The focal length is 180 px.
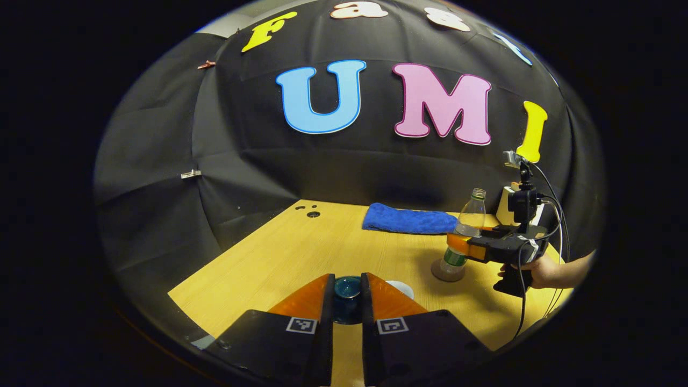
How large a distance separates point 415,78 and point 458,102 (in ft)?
0.54

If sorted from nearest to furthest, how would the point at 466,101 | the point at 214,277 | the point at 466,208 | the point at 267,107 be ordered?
1. the point at 466,208
2. the point at 214,277
3. the point at 466,101
4. the point at 267,107

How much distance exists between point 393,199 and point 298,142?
442 millimetres

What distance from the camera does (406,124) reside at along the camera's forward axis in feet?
1.56

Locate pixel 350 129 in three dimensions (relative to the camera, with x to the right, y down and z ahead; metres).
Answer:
(0.020, -0.269, 0.536)

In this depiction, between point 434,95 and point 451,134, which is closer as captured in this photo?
point 434,95

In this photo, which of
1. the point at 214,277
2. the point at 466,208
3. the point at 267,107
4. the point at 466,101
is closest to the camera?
the point at 466,208

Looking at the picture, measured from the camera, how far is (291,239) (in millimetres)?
526

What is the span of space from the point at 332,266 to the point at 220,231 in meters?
0.67

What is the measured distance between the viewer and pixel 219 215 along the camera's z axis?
2.261ft

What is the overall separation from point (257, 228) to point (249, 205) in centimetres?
14.7

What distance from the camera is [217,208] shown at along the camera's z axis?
67.8 cm

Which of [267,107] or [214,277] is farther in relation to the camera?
[267,107]

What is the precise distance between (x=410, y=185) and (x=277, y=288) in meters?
0.57

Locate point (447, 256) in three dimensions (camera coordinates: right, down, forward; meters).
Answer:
(0.234, 0.146, 0.322)

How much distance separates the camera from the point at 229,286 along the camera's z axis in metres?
0.30

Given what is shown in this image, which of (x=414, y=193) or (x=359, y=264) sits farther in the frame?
(x=414, y=193)

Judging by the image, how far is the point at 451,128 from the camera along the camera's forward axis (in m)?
0.44

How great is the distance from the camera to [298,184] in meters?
0.73

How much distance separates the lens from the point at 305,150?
0.62 meters

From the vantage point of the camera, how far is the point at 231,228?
2.434 ft

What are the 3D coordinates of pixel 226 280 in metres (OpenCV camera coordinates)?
(-0.300, 0.231, 0.315)

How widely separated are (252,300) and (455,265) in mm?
459
